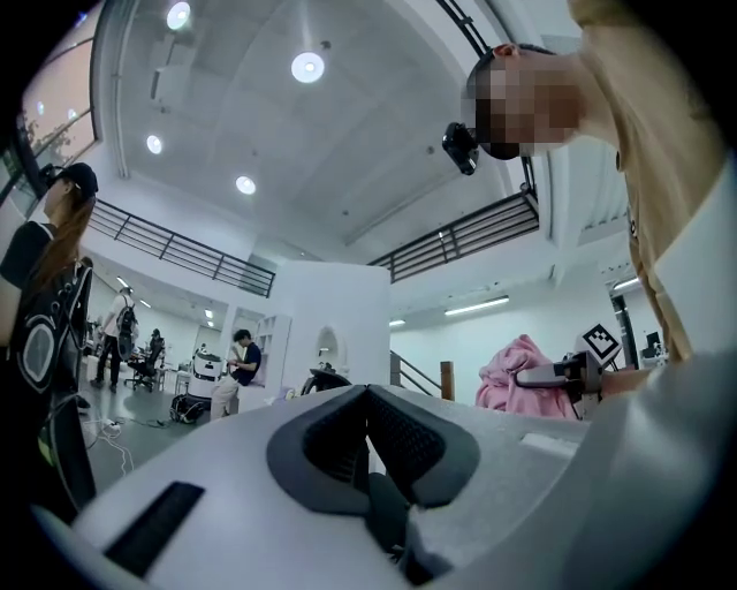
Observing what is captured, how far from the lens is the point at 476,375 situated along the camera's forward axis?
125.68 inches

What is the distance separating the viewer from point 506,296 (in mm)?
2730

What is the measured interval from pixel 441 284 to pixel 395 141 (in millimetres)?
4108

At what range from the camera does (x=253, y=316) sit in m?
4.885

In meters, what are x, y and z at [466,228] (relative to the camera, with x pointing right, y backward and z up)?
(1.896, -2.981, 1.272)

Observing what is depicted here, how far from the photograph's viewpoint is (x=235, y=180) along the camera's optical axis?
4.163 metres

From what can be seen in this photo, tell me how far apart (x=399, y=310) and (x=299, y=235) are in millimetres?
4998

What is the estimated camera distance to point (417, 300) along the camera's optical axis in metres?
3.535

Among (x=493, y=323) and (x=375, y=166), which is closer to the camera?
(x=493, y=323)

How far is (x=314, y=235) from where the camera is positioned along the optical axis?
6.886 meters

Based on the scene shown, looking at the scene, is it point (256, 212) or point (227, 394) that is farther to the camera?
point (256, 212)

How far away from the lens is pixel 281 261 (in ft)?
24.459

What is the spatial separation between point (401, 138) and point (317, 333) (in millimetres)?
5211

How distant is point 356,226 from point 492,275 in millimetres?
5522

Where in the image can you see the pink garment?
(513, 372)

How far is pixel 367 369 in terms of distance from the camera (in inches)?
54.30

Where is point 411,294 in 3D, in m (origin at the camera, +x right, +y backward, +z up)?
(0.859, -3.405, 0.003)

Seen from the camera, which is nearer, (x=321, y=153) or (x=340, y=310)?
(x=340, y=310)
